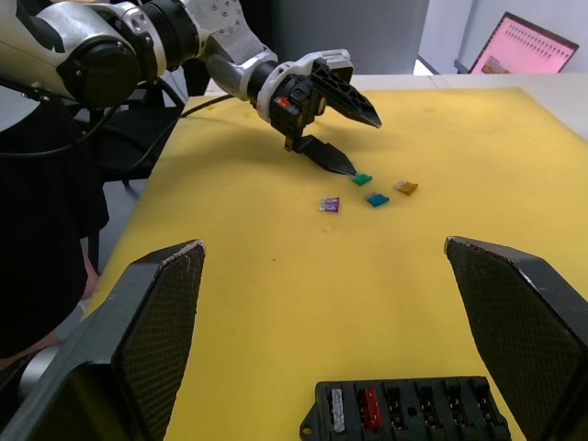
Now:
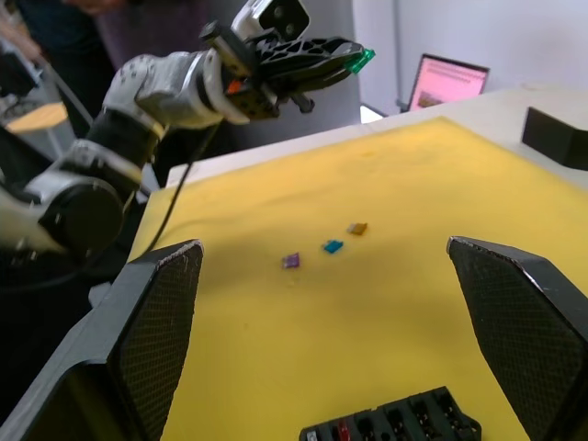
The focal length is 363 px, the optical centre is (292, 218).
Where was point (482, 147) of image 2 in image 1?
[557, 132]
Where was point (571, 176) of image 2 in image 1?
out of view
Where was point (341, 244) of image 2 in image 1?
[386, 200]
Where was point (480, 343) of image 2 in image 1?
on the gripper
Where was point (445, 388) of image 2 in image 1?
[485, 378]
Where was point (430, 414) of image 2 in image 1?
[463, 401]
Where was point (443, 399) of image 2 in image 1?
[480, 389]
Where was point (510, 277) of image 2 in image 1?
on the gripper
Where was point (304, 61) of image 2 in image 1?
moved
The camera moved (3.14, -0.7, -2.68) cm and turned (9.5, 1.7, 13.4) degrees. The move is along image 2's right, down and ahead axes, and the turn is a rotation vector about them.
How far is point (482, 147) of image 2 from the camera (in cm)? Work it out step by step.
Same point in image 1: (557, 132)
Lens distortion: small
Corrected for the turn = (557, 132) rotated by (-9.5, -1.7, -13.4) degrees = (513, 140)
Shift in x = 513 − 482 = 31 px
Pixels from centre = 513 − 292 = 221 px
Depth = (focal length × move right − pixels from centre × move ahead) ÷ shift = (363 × 3.14 − 221 × (-2.68)) ÷ 31 = (1139.82 − (-592.28)) ÷ 31 = 1732.1 ÷ 31 = 55.9 cm
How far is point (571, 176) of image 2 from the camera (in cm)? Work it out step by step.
Same point in image 1: out of view, so can't triangulate
Estimated depth ≈ 49.3 cm
